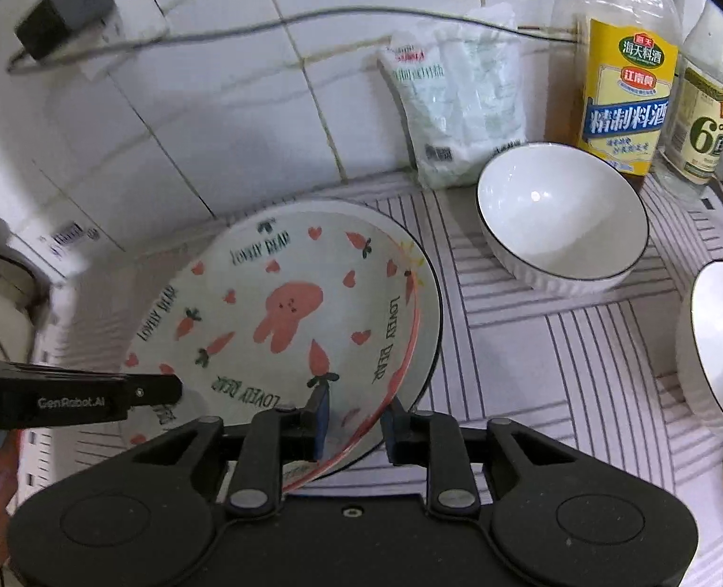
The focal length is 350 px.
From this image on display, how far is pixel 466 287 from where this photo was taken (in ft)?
0.798

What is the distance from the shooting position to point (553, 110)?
0.266 meters

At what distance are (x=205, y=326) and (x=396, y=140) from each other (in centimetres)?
23.1

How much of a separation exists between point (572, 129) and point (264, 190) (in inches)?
12.03

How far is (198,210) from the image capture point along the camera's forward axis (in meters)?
0.351

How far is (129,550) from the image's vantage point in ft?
0.113

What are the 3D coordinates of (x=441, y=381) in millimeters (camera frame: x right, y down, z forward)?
(51, 55, 214)

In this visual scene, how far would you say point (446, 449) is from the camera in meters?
0.073

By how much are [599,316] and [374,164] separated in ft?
0.788

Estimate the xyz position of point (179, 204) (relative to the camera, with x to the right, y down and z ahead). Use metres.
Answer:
(-0.197, -0.101, 0.339)

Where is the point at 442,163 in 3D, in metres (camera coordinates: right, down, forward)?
(0.064, -0.104, 0.262)

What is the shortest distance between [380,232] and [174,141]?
23.1cm

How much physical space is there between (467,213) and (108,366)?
377 millimetres

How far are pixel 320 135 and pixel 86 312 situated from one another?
1.158 ft

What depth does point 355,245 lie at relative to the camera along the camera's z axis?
0.202 m

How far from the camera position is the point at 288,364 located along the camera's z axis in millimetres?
186

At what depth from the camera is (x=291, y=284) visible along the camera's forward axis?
0.219 m

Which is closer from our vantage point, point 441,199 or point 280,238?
point 280,238

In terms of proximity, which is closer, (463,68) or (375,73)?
(463,68)

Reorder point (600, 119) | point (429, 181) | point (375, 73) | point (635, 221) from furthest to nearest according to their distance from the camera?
point (429, 181)
point (375, 73)
point (600, 119)
point (635, 221)

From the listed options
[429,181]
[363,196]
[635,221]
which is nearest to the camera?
[635,221]

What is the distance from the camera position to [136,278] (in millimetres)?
343

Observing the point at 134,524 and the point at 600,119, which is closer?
the point at 134,524
